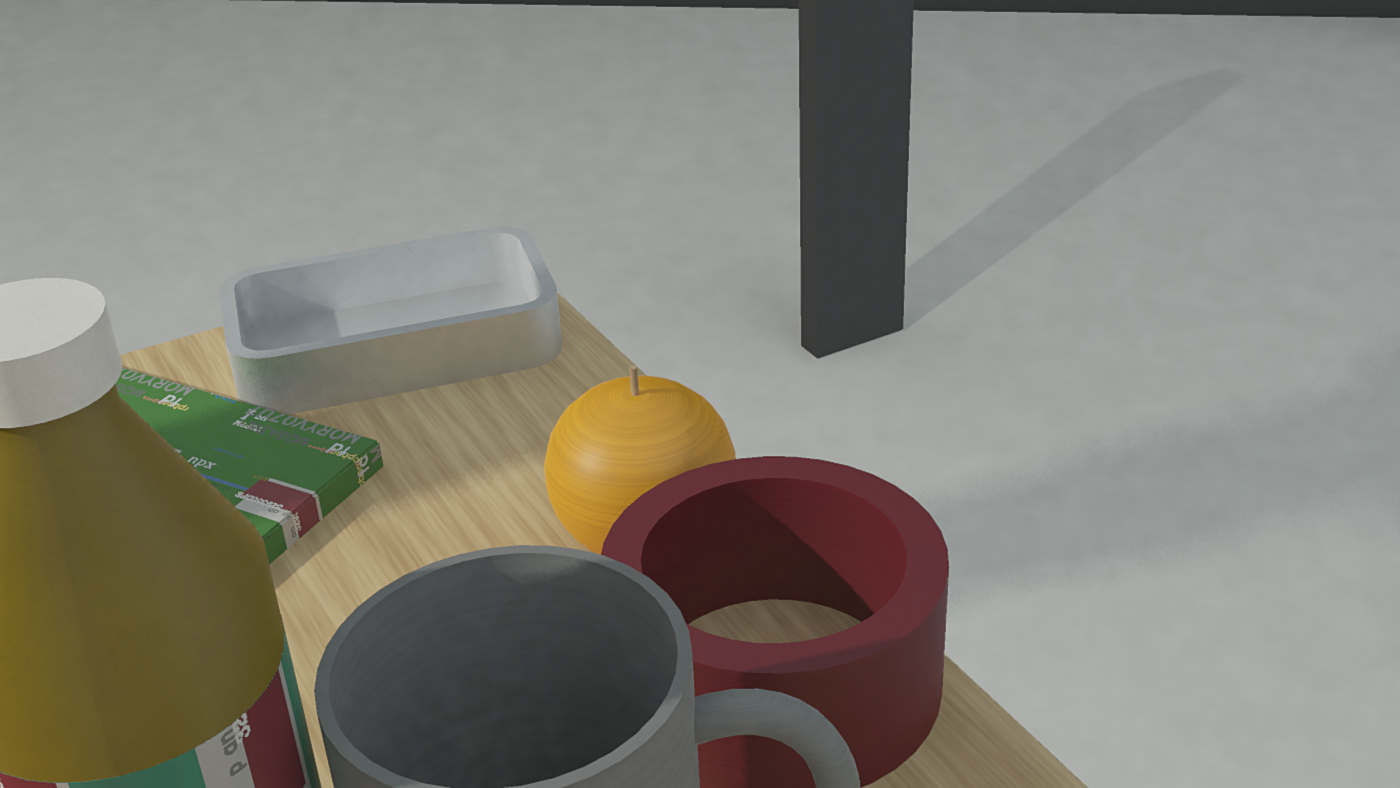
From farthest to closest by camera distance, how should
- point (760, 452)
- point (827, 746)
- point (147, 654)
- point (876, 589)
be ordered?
point (760, 452) → point (876, 589) → point (827, 746) → point (147, 654)

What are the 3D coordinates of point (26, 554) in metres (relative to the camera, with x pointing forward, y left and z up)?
(0.281, 0.118, -0.028)

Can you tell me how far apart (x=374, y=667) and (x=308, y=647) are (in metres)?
0.15

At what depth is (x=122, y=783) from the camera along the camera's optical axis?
29.6cm

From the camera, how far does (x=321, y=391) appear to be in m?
0.62

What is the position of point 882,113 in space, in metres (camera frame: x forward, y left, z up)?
(2.040, -0.233, 0.358)

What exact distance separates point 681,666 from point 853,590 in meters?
0.17

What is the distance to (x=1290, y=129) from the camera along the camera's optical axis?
2.77m

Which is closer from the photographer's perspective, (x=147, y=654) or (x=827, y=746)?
(x=147, y=654)

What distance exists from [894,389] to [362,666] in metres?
1.78

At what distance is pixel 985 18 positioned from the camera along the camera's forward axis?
10.842 ft

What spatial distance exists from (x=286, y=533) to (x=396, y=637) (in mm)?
191

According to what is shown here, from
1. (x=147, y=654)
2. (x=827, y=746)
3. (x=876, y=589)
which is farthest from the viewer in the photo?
(x=876, y=589)

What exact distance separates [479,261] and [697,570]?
0.24 m

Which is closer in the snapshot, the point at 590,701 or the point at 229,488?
the point at 590,701

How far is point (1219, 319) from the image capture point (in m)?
2.23

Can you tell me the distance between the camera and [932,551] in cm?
45.5

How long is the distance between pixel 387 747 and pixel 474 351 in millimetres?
274

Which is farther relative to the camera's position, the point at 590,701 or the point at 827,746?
the point at 590,701

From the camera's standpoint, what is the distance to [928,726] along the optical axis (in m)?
0.46

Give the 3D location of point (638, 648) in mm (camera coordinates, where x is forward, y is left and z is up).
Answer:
(373, 14, -59)

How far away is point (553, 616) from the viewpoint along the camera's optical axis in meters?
0.38

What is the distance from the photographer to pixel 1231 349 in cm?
216.1
